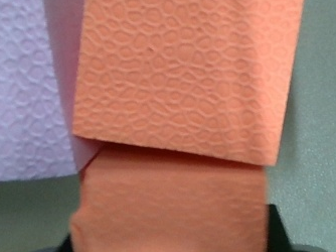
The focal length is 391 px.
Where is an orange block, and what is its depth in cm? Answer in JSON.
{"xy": [170, 237], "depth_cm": 11.4}
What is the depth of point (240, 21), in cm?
10.4
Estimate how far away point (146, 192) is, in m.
0.112
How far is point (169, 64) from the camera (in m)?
0.108
